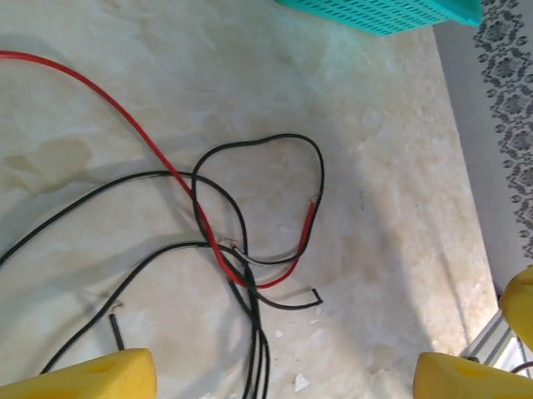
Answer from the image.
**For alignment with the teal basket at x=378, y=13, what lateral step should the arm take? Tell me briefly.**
It's 4 inches to the right.

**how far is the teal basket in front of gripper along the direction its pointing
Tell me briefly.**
Around 14 inches to go.

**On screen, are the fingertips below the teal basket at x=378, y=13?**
Yes.

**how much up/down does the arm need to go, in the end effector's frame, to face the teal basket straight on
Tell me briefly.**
Move 4 inches up.

